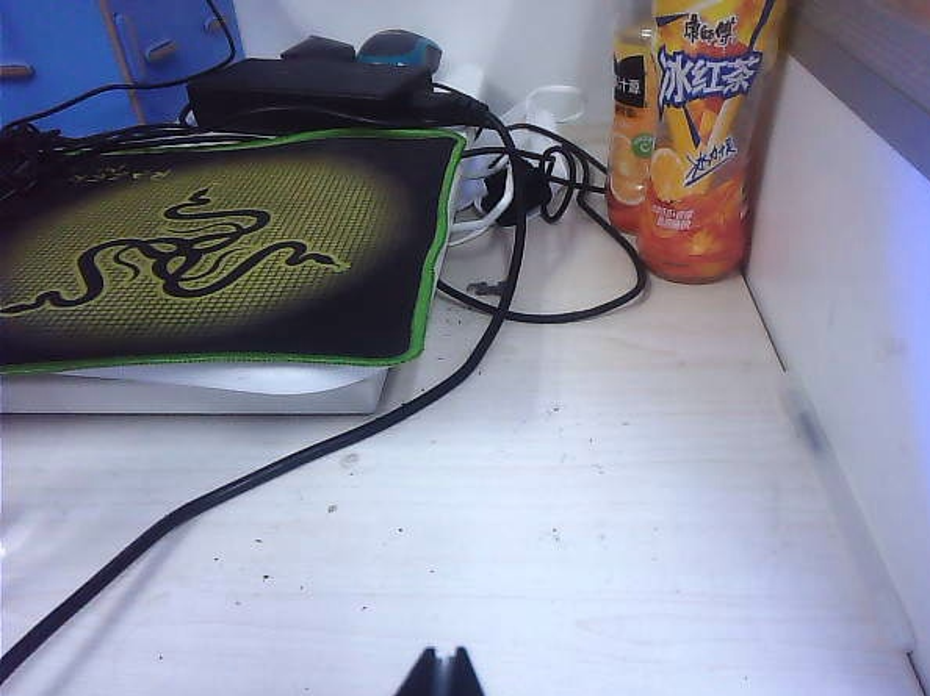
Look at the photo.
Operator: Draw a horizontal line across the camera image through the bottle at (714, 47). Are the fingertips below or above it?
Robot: below
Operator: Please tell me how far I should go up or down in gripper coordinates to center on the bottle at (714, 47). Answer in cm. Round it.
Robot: up: 3 centimeters
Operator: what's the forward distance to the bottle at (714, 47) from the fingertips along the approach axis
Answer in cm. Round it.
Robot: ~33 centimeters
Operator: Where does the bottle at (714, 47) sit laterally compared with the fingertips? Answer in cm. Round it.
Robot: right: 10 centimeters
